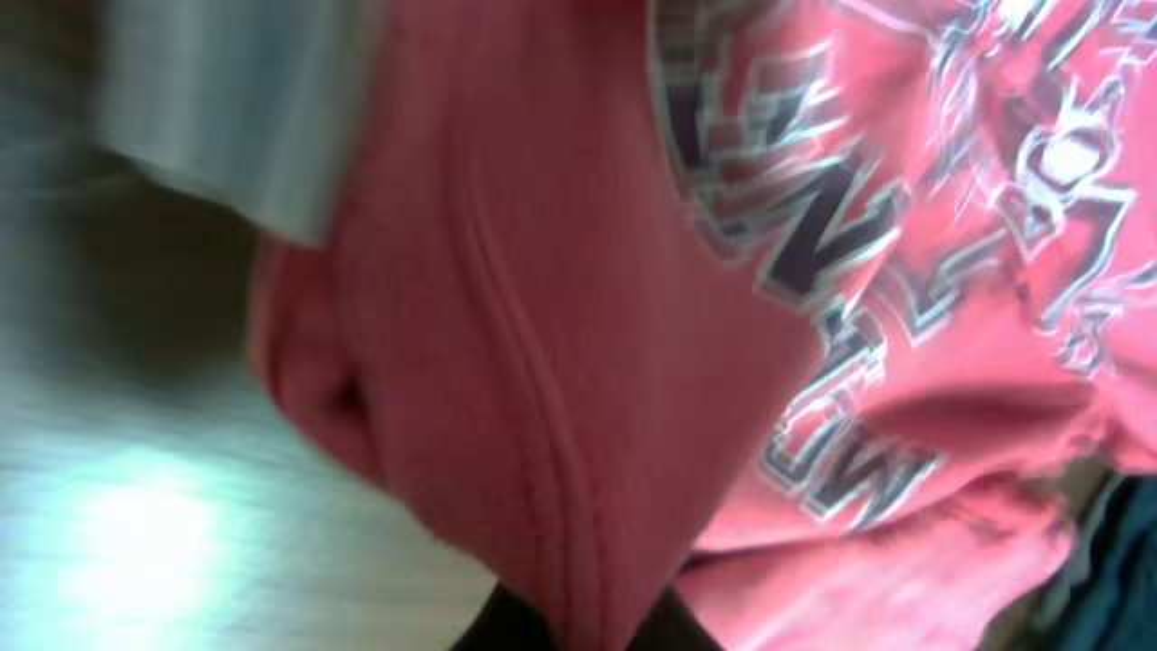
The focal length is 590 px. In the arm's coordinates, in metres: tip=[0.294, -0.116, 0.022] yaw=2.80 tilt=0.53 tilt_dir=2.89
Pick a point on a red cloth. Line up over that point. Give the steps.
Red cloth: pixel (850, 216)
Spot straight below the gripper: (496, 431)
Error right in the image ≈ 0.095 m
Error up in the image ≈ 0.036 m
Image right, in the arm's axes = (cos(yaw), sin(yaw)) = (cos(2.80), sin(2.80)) = (-0.942, 0.335)
Image up, in the arm's axes = (-sin(yaw), cos(yaw)) = (-0.335, -0.942)
Move = error right × image right + error up × image up = 0.095 × (-0.942, 0.335) + 0.036 × (-0.335, -0.942) = (-0.102, -0.002) m
Goal = tip + move = (0.294, -0.116) + (-0.102, -0.002) = (0.192, -0.118) m
Length of the move = √((-0.102)² + (-0.002)²) = 0.102 m
Already lined up (within 0.02 m)? 0.102 ≥ 0.02, so no
